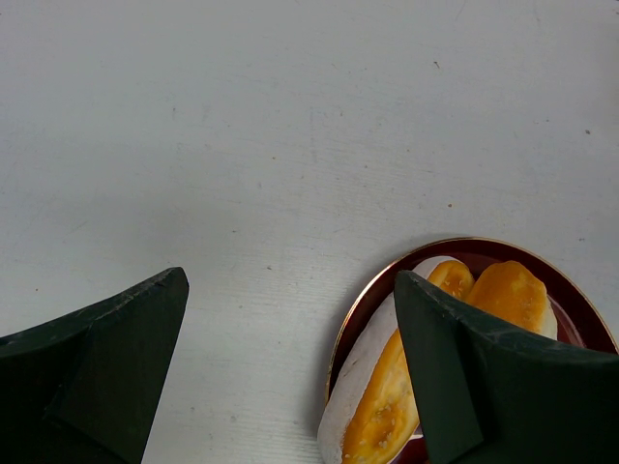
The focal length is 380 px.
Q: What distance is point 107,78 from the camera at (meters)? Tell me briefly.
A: The depth of point 107,78 is 0.368 meters.
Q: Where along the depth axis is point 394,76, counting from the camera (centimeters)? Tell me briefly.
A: Relative to the camera, point 394,76 sits at a depth of 42.6 centimeters.
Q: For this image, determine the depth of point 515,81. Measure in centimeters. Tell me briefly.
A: Point 515,81 appears at a camera distance of 45.7 centimeters.
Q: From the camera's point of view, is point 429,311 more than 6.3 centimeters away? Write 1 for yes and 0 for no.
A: 1
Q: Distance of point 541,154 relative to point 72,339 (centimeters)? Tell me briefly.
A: distance from point 72,339 to point 541,154 is roughly 50.0 centimeters
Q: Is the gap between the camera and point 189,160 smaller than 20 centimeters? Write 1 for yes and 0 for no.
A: 0
